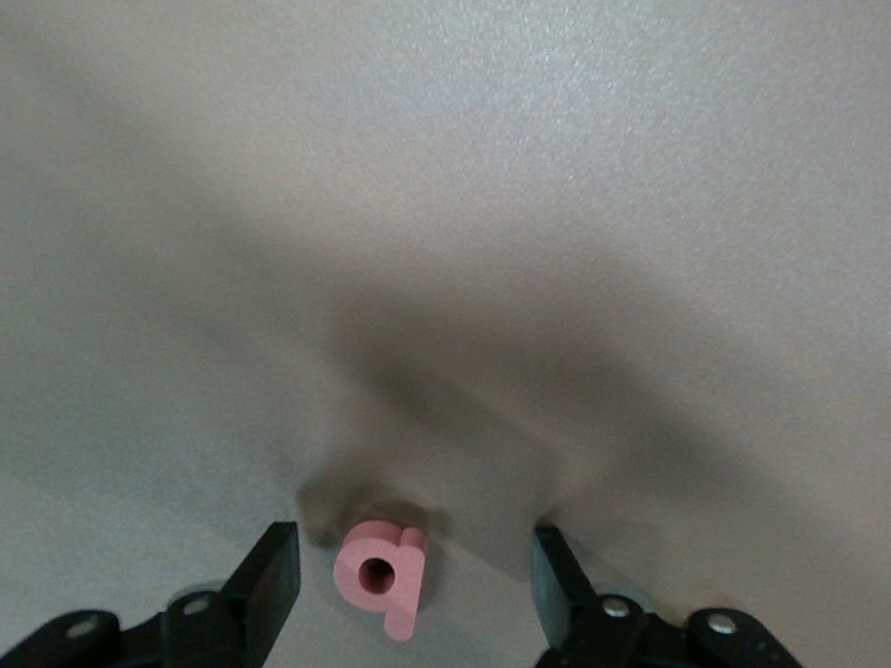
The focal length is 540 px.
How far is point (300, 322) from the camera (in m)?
0.137
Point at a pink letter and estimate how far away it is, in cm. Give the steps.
Position in the image: (379, 567)
Edge pixels: (335, 571), (420, 585)
Size in the image = √((420 - 335)² + (585 - 571)²) = 86 px
Actual size ≈ 2.3 cm
Distance from the camera = focal length · actual size / size in the image = 540 · 2.3 / 86 = 14.4 cm
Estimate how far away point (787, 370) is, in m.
0.127
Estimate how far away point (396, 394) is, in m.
0.139
